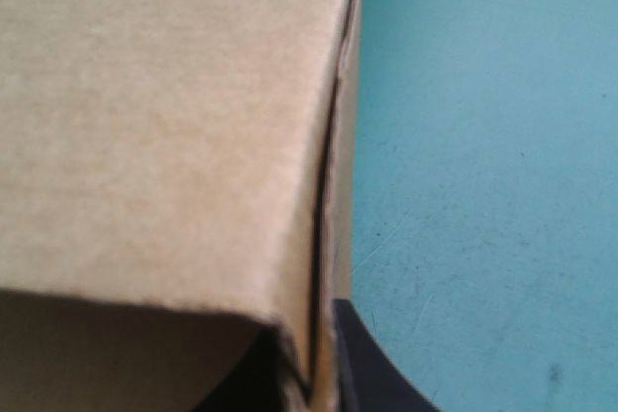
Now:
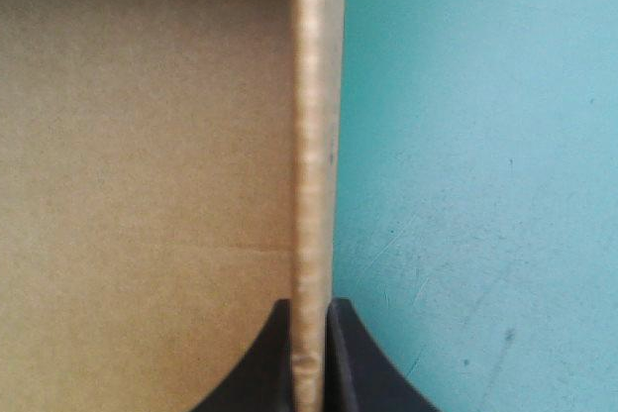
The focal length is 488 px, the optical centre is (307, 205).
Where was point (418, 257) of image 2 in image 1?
[416, 267]
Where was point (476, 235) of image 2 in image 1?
[491, 239]
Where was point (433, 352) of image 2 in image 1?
[448, 401]
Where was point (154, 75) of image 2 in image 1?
out of view
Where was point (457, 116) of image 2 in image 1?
[450, 105]
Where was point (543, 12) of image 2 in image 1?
[533, 11]
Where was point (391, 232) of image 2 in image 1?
[377, 235]
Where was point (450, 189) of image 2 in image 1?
[450, 185]
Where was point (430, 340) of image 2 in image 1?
[442, 383]
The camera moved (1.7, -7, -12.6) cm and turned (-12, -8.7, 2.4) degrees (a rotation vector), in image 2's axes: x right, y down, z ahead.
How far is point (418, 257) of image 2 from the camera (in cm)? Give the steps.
Match in image 1: (416, 267)
Lens distortion: small
Corrected for the turn = (416, 267) rotated by (12, 8.7, -2.4) degrees = (497, 158)
Shift in y = 158 - 257 = -99 px
Pixels from centre = 158 - 205 = -47 px
Depth = (focal length * move down - pixels from centre * move ahead) / shift = (488 * (-7) - (-47) * (-12.6)) / (-99) = (-3416 - 592.2) / (-99) = -4008.2 / (-99) = 40.5 cm
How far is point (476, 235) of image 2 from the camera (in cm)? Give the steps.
Match in image 1: (491, 239)
Lens distortion: small
Corrected for the turn = (491, 239) rotated by (12, 8.7, -2.4) degrees = (583, 125)
Shift in y = 125 - 235 = -110 px
Pixels from centre = 125 - 205 = -80 px
Depth = (focal length * move down - pixels from centre * move ahead) / shift = (488 * (-7) - (-80) * (-12.6)) / (-110) = (-3416 - 1008) / (-110) = -4424 / (-110) = 40.2 cm
